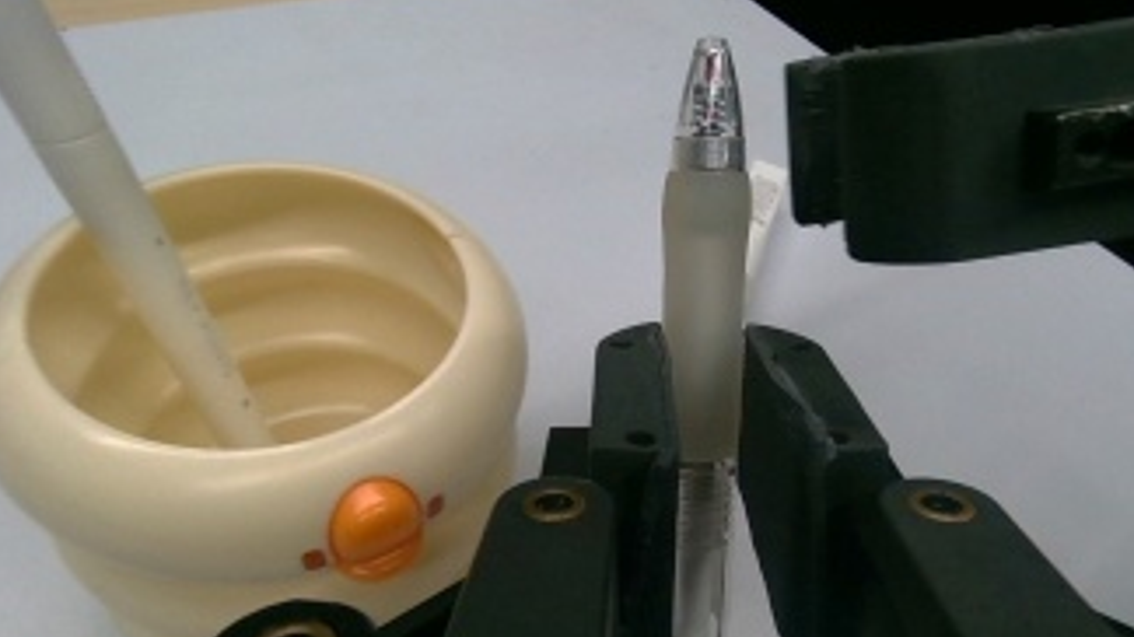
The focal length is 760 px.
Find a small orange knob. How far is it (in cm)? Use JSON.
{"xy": [376, 533], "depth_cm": 12.9}
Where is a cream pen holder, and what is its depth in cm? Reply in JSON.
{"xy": [358, 295], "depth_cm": 19.4}
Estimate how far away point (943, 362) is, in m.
0.327
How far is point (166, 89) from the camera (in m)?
0.336
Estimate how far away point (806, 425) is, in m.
0.078
